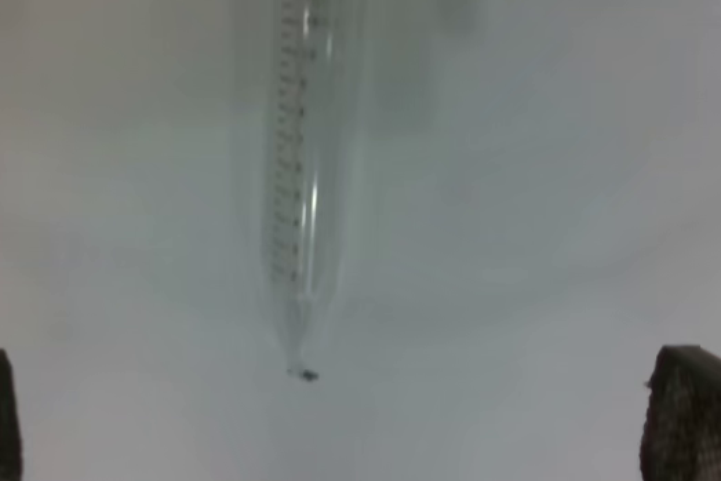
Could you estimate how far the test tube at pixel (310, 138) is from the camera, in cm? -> 20.2cm
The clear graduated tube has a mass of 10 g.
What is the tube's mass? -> The tube's mass is 10 g.
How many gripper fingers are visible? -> Two fingers
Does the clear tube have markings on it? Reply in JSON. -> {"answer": "yes"}
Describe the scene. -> A clear tube with dark graduation marks and a narrow, tapered end lies on a plain, pale surface. A small dark speck sits by its tip. Dark gripper fingers show at the left and right edges, and the image is somewhat blurry.
